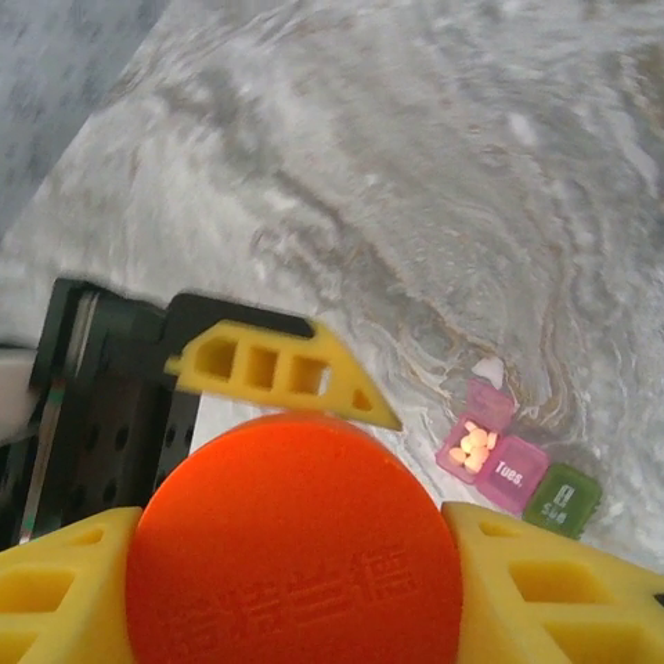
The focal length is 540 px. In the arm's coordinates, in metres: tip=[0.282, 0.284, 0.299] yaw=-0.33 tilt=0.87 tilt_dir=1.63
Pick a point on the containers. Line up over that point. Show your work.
Containers: at (513, 469)
Going straight down, the gripper lands at: (290, 537)
Error right in the picture ≈ 0.027 m
Error up in the picture ≈ 0.032 m
Picture right, in the arm's axes = (cos(yaw), sin(yaw)) = (cos(-0.33), sin(-0.33)) = (0.946, -0.324)
Picture up, in the arm's axes = (-sin(yaw), cos(yaw)) = (0.324, 0.946)
Move = error right * picture right + error up * picture up = 0.027 * (0.946, -0.324) + 0.032 * (0.324, 0.946) = (0.036, 0.022) m
Target = tip + move = (0.282, 0.284) + (0.036, 0.022) = (0.318, 0.306) m
Length of the move = sqrt(0.036^2 + 0.022^2) = 0.042 m
Lined up before the move (within 0.02 m)? 0.042 >= 0.02, so no
